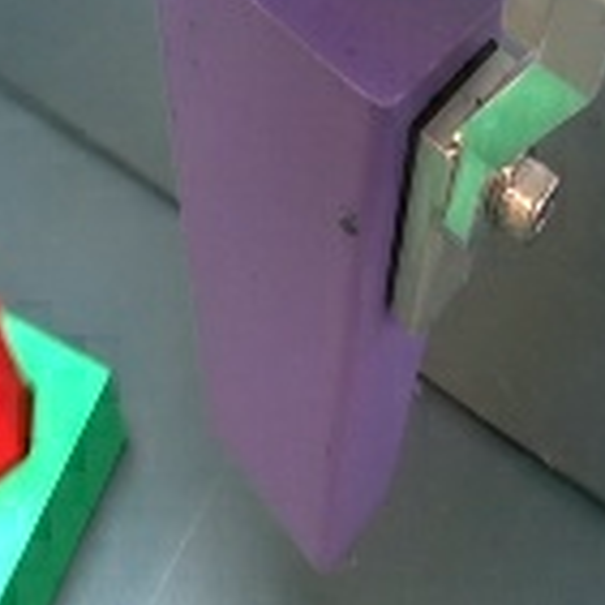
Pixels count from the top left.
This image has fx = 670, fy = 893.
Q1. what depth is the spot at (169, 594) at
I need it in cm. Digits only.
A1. 32.2

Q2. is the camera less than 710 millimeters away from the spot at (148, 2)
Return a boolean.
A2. True

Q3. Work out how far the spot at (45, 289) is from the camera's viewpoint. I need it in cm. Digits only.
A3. 39.7

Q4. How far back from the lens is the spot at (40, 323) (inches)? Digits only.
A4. 15.2

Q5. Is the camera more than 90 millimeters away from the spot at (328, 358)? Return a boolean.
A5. True

